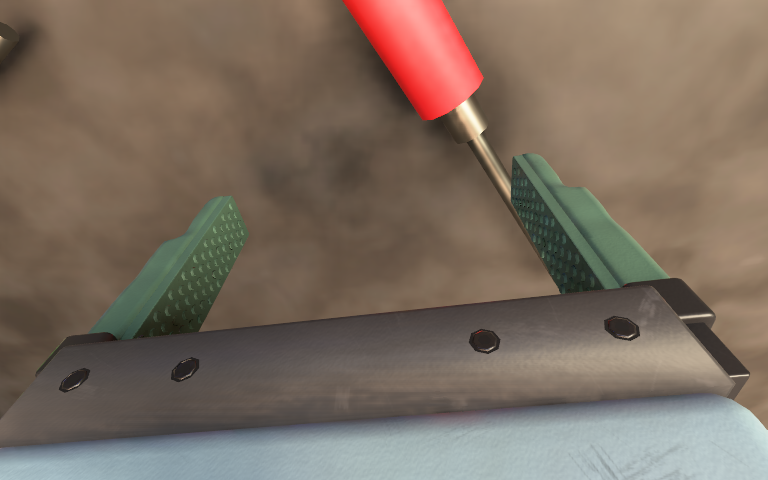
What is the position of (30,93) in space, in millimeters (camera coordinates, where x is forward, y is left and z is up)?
(161, 152, 63)

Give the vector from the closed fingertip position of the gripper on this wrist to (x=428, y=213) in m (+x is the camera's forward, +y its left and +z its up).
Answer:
(0.044, -0.028, -0.003)

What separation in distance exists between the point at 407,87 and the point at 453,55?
0.019 metres

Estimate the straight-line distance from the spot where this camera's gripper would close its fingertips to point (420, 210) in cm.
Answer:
4.9

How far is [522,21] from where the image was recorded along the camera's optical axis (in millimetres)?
144

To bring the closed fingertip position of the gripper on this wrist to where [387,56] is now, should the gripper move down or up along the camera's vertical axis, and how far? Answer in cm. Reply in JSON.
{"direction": "up", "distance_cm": 4.8}

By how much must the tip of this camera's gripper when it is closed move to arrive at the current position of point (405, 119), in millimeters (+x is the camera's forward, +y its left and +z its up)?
(15, -15, 37)

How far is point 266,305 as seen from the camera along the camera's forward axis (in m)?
0.235

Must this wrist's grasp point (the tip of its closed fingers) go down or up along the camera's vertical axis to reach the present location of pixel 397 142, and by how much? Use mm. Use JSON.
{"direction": "up", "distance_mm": 28}

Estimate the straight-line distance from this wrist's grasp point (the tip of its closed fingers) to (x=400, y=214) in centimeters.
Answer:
4.6

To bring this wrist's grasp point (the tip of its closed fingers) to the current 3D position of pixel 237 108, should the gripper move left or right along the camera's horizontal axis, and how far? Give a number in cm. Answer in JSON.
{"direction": "left", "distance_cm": 5.9}

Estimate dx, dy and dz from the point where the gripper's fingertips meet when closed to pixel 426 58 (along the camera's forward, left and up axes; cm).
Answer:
(-2.4, -1.9, 4.5)

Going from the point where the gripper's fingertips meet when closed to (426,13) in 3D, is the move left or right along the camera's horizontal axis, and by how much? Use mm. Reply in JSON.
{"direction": "right", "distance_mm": 19}

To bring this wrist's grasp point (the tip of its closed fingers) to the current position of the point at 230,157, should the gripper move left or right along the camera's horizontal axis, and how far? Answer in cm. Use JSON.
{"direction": "left", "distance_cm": 6.8}

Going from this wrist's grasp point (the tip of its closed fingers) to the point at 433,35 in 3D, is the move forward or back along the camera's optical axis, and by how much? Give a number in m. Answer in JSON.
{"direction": "back", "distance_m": 0.027}

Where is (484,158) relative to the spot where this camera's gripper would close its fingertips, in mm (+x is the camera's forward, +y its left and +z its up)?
(7, -48, 18)

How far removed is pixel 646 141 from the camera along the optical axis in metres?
0.172

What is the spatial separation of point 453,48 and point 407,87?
0.020 m

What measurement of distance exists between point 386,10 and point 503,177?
0.271 ft

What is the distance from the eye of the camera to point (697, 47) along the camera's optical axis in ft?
0.490
